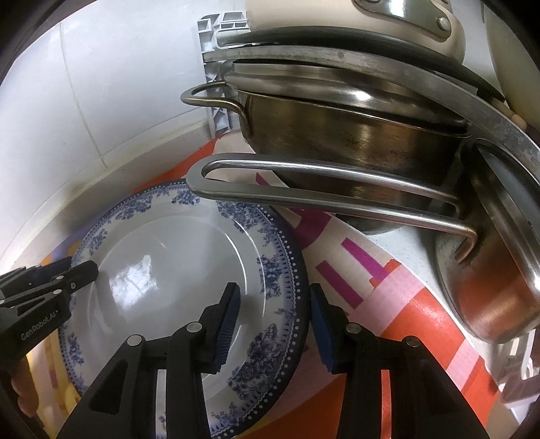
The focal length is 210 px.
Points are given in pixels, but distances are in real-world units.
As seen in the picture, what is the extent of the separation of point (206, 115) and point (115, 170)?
11.2cm

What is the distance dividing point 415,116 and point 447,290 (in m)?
0.114

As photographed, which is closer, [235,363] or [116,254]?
[235,363]

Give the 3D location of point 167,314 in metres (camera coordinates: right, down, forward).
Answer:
(-0.071, 0.055, 0.119)

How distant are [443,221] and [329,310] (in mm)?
68

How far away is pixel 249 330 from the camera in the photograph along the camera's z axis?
10.5 centimetres

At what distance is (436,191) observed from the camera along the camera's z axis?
82mm

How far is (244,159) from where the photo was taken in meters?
0.092

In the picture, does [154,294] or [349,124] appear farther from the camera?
[154,294]

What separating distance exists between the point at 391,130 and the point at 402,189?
30 millimetres

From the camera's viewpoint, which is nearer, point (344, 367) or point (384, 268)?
point (344, 367)

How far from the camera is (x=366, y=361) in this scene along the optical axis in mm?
56

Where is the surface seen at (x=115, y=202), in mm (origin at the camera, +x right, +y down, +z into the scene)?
(-165, -31, 172)

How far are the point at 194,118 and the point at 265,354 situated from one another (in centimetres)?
22.3

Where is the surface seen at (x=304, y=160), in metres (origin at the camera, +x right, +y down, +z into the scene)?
(0.014, -0.033, 0.091)

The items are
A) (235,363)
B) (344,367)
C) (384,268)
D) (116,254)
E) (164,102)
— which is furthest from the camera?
(164,102)

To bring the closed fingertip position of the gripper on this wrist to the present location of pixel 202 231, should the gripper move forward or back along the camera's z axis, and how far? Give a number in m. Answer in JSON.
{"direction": "forward", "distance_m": 0.021}

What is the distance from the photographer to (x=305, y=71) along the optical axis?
0.234 feet

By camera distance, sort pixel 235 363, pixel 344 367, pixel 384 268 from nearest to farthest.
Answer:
pixel 344 367
pixel 235 363
pixel 384 268

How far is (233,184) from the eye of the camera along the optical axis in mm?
83

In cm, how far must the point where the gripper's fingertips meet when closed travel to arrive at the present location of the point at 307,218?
5.1

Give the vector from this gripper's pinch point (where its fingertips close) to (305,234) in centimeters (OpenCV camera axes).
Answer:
(2.1, -3.5, 1.1)

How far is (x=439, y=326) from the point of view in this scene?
0.091 metres

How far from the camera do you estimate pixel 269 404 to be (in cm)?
7.2

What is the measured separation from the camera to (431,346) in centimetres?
8.6

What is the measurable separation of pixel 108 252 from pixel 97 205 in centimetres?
6.6

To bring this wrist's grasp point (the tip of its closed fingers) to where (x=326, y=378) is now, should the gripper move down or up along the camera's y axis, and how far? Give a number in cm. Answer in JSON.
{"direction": "down", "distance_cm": 4.1}
